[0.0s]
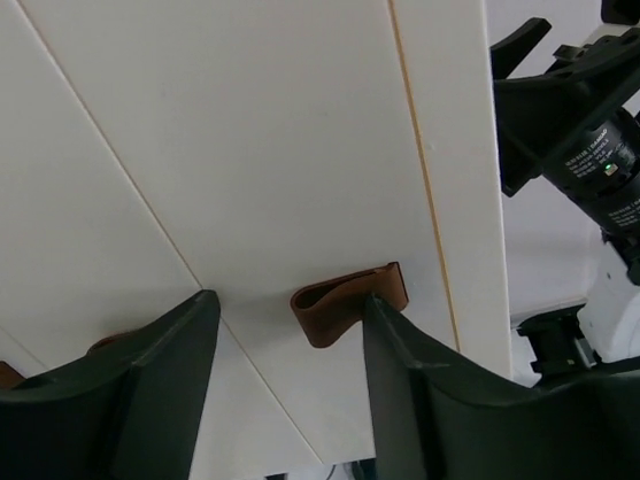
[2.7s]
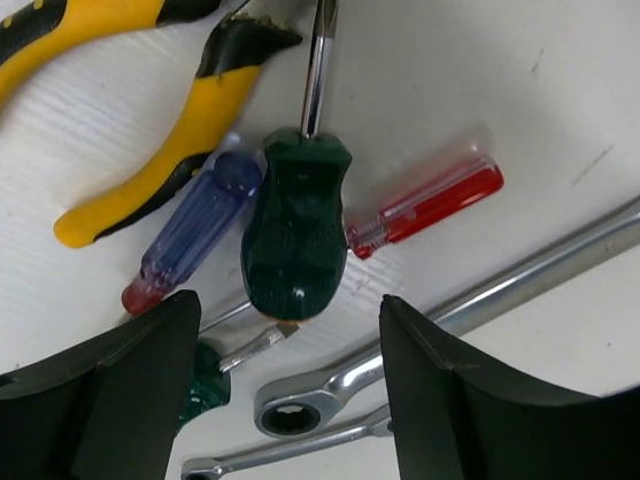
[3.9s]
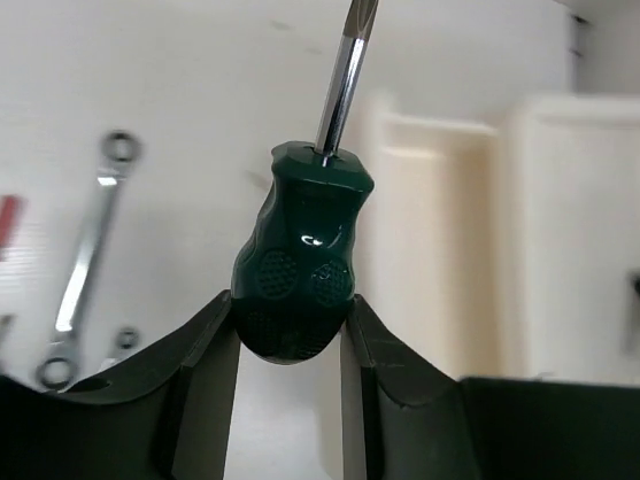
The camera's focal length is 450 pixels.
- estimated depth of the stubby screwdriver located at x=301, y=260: 12.1 centimeters
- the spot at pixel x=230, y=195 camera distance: 44.3 centimeters
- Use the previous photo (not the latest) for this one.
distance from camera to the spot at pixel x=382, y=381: 21.8 centimeters
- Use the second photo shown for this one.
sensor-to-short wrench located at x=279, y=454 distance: 24.0 centimeters
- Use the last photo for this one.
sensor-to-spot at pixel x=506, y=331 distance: 30.7 centimeters
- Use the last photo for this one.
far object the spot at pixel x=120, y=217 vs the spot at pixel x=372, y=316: The spot at pixel x=120, y=217
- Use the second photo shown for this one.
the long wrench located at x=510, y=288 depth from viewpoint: 18.8 centimeters
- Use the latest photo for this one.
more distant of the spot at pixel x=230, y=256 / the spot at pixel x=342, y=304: The spot at pixel x=230, y=256
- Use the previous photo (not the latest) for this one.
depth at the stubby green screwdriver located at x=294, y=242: 13.2 centimeters
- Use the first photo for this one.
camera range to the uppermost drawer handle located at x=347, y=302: 14.5 centimeters
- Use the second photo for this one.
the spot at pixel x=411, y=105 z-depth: 14.0 centimeters
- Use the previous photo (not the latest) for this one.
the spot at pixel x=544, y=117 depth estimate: 14.7 centimeters
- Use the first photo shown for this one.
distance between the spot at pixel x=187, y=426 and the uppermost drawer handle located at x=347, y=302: 6.0 centimeters
